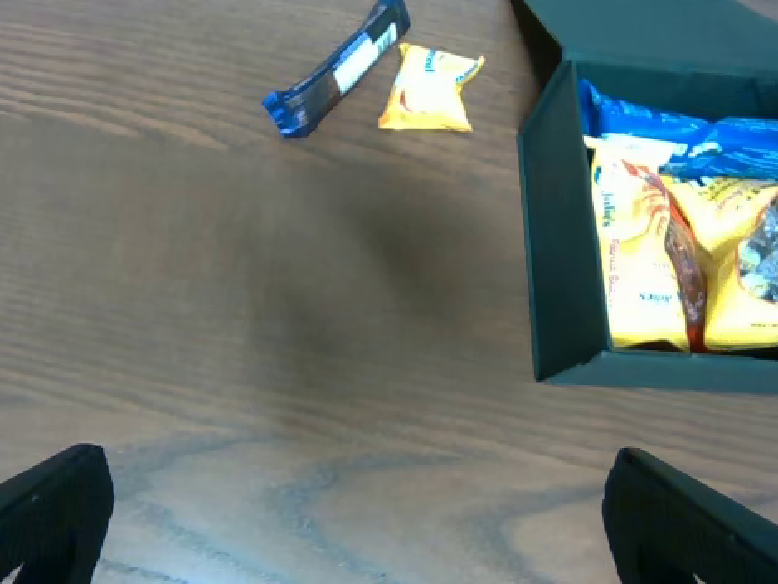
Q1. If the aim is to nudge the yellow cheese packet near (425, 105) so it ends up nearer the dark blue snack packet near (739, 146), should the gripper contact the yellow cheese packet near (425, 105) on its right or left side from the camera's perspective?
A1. left

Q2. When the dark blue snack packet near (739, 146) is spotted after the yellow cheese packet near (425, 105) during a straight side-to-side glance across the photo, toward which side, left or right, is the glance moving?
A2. right

